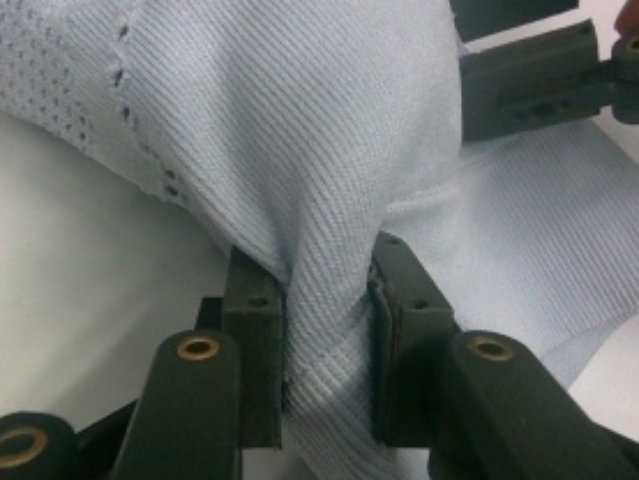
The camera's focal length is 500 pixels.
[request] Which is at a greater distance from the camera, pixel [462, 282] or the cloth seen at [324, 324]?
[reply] Probably pixel [462, 282].
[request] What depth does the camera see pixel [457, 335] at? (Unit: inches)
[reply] The camera is 3.0 in from pixel [457, 335].
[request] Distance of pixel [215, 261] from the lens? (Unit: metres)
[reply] Somewhere near 0.140 m.
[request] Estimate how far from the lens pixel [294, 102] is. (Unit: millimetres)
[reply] I'd say 86 mm.
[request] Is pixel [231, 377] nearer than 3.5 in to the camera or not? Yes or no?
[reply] yes
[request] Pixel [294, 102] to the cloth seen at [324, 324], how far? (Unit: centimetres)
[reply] About 3.8 cm, straight-line.
